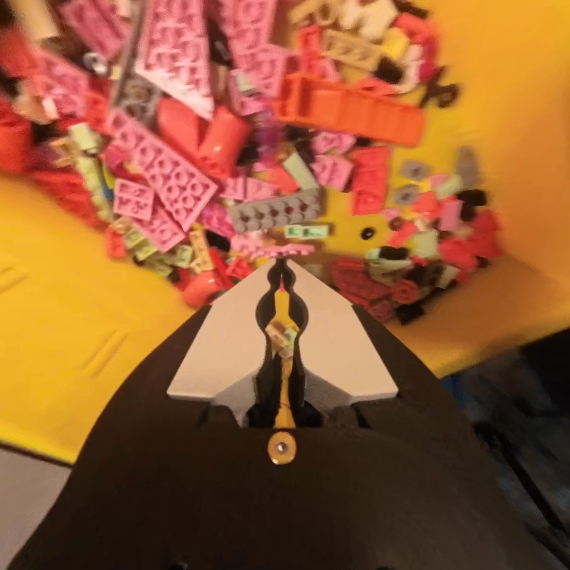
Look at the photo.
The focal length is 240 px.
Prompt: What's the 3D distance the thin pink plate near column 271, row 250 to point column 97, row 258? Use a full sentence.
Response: A string stretched from the thin pink plate near column 271, row 250 to point column 97, row 258 would measure 9.7 centimeters.

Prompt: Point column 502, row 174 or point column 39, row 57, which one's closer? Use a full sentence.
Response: The nearer to the camera, of point column 39, row 57 and point column 502, row 174, is point column 39, row 57.

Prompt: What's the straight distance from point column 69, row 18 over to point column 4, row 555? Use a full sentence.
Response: The straight-line distance between point column 69, row 18 and point column 4, row 555 is 273.9 centimeters.

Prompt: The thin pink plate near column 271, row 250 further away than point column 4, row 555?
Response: no

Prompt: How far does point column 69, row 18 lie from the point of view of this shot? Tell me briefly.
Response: Point column 69, row 18 sits 9.1 centimeters from the camera.

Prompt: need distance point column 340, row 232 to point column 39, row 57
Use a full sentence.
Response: The estimated distance from point column 39, row 57 to point column 340, row 232 is 15.3 centimeters.

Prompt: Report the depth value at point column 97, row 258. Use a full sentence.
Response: Point column 97, row 258 appears at a camera distance of 13.3 centimeters.

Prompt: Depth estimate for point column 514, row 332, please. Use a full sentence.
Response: Point column 514, row 332 lies at roughly 12.8 centimeters from the camera.

